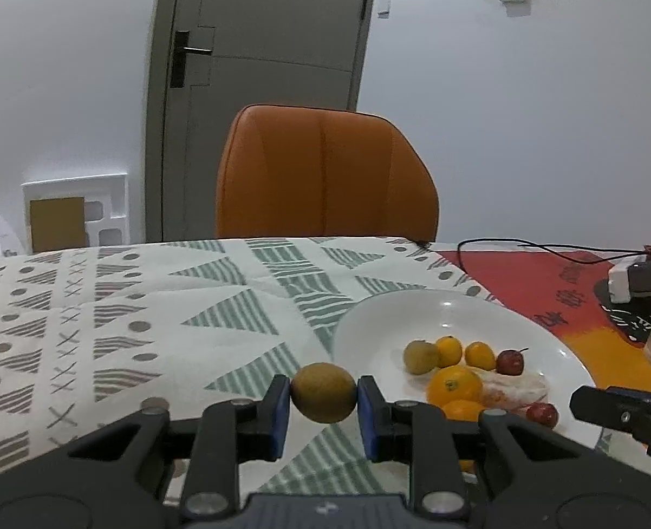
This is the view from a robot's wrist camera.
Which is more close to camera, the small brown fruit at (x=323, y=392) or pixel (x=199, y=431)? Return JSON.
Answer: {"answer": "pixel (x=199, y=431)"}
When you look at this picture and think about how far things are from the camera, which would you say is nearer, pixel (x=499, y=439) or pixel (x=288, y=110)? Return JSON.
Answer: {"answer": "pixel (x=499, y=439)"}
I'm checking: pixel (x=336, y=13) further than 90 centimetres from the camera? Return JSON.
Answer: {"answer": true}
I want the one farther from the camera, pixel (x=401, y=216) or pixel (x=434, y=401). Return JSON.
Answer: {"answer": "pixel (x=401, y=216)"}
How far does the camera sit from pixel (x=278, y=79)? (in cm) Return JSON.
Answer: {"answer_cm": 154.6}
